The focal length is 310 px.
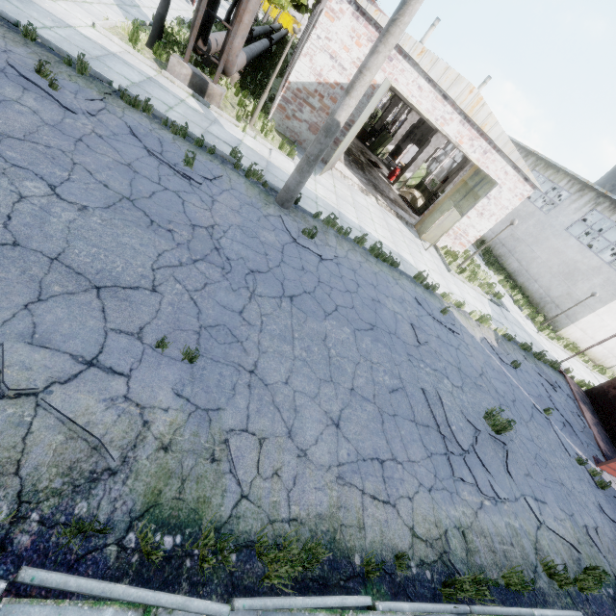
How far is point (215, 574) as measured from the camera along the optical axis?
287 centimetres

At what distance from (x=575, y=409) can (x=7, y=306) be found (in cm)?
1783

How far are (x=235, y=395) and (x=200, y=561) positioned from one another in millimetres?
1763

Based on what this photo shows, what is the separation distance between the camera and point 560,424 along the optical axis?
10734 millimetres

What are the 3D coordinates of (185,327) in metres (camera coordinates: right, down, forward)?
(-1.74, 0.28, 4.38)

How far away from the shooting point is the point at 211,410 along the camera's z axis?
3.84 meters

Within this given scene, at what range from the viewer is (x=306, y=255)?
781 cm

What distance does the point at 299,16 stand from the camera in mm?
65438

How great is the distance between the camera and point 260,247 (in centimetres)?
680

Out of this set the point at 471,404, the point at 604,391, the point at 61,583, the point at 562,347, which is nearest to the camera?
the point at 61,583

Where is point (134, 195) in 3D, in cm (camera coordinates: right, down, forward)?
(-310, -200, 550)

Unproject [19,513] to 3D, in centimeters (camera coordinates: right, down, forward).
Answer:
(-226, 161, 242)

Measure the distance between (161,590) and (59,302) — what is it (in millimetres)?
3125

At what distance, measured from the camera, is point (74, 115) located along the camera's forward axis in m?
5.96

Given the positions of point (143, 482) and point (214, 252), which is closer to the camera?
point (143, 482)

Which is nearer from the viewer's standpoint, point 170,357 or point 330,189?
point 170,357

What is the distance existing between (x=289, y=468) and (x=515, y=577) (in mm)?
4103

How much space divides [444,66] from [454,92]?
42.2 inches

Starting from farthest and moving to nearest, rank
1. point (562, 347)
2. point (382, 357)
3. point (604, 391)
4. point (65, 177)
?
point (562, 347), point (604, 391), point (382, 357), point (65, 177)

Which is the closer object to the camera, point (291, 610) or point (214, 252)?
point (291, 610)

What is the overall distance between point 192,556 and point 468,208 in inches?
583

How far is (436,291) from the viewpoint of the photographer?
12141 millimetres

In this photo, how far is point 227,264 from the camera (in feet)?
19.0
